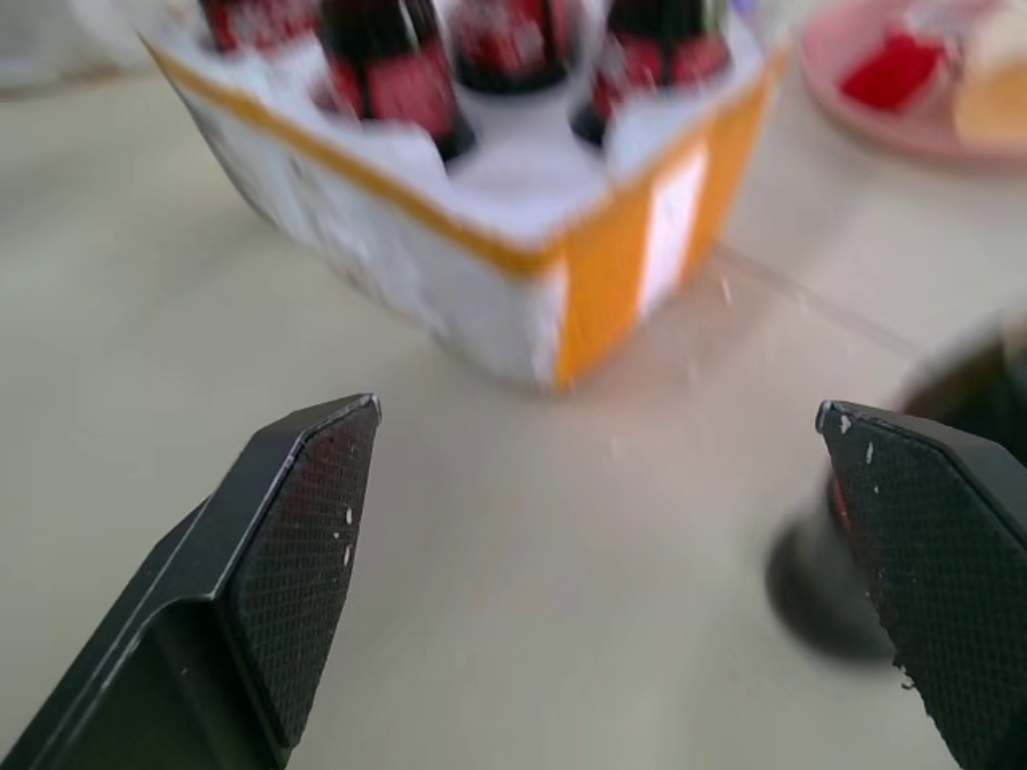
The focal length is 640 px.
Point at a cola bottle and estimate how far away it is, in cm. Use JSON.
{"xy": [382, 44], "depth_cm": 24.4}
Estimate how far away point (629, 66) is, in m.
0.250
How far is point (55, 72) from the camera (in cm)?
45.4
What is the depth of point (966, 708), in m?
0.066
